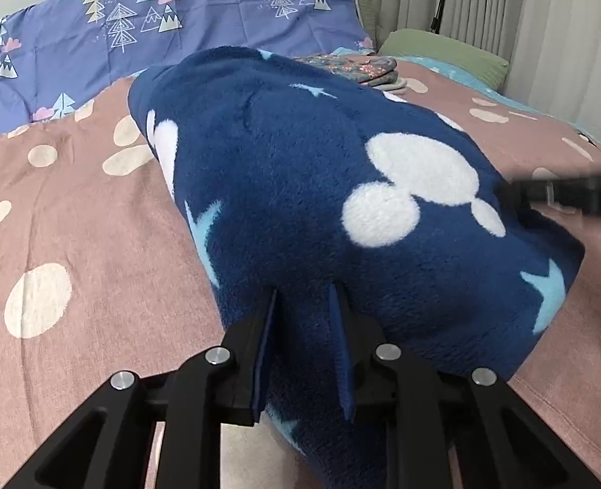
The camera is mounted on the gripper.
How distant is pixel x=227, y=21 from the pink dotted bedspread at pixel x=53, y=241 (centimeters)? 100.1 cm.
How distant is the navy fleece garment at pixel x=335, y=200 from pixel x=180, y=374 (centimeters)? 8.3 cm.
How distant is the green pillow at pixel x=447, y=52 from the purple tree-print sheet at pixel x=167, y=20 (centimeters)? 101.0 cm.
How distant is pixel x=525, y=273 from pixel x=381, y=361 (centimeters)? 9.2 cm.
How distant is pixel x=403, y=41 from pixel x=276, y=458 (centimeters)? 140.0 cm.
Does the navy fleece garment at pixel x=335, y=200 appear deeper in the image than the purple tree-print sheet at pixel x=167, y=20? No.
